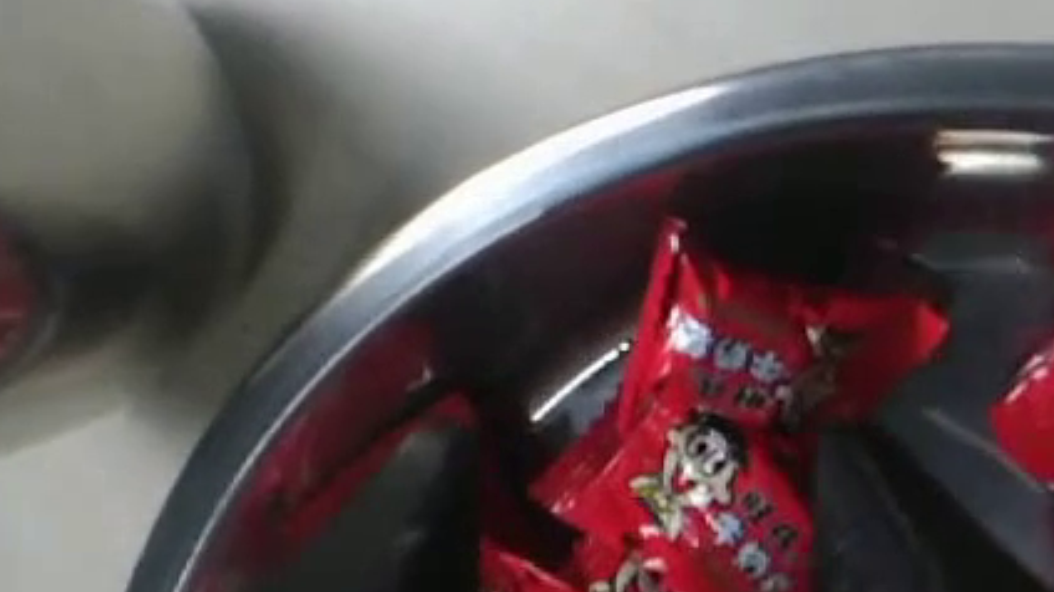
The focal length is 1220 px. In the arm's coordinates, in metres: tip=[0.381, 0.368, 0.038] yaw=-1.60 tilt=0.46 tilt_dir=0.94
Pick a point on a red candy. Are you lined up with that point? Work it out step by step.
Red candy: at (699, 538)
Spot straight below the gripper: (749, 415)
Offset right in the image ≈ -0.007 m
Offset up in the image ≈ -0.016 m
Image right, in the arm's axes = (cos(yaw), sin(yaw)) = (cos(-1.60), sin(-1.60)) = (-0.029, -1.000)
Image up, in the arm's axes = (-sin(yaw), cos(yaw)) = (1.000, -0.029)
Move = offset right * image right + offset up * image up = -0.007 * (-0.029, -1.000) + (-0.016) * (1.000, -0.029) = (-0.016, 0.007) m
Target = tip + move = (0.381, 0.368) + (-0.016, 0.007) = (0.365, 0.375) m
Length of the move = sqrt((-0.016)^2 + 0.007^2) = 0.017 m
Lined up (within 0.02 m)? 0.017 < 0.02, so yes
